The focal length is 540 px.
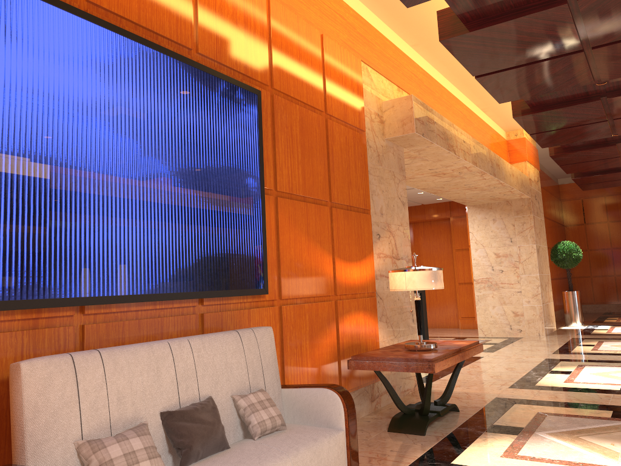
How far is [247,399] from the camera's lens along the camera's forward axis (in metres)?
2.86

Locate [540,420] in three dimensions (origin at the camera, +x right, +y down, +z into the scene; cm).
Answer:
(188, 171, 439)

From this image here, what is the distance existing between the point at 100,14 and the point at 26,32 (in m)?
0.53

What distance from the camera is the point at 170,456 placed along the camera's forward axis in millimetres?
2458

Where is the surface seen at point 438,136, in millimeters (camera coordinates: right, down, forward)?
(1506, -888, 6341)

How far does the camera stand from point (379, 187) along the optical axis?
5.64 m

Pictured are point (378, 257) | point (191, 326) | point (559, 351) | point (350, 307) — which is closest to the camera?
point (191, 326)

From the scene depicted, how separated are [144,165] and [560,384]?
5069 millimetres

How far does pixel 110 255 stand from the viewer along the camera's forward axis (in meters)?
2.66

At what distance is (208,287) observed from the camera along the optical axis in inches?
126

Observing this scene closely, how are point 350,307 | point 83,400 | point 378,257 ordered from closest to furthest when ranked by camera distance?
point 83,400 → point 350,307 → point 378,257

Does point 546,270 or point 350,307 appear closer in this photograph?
point 350,307

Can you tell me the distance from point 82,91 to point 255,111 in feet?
4.55

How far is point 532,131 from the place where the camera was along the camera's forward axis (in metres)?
7.93

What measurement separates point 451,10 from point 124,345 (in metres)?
3.93

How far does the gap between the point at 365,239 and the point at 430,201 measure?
7.22 metres

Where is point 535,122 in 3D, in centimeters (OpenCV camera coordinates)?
(314, -124, 749)

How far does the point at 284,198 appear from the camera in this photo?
4072 mm

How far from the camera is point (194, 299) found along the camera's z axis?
3167 millimetres

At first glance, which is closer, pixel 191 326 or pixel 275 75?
pixel 191 326

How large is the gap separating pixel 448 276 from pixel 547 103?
7.03 meters

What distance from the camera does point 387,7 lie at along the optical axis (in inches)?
234

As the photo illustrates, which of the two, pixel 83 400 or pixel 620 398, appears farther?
pixel 620 398
